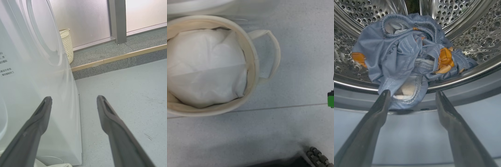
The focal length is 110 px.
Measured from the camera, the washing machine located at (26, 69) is 19 cm away.
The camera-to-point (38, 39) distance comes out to 26 cm.
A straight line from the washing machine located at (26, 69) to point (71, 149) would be 28 cm long.
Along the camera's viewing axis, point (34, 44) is 23 cm out.
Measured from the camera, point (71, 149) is 35 cm away.
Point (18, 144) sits 6 cm from the camera.
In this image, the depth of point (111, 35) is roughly 106 cm.
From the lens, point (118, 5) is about 85 cm away.
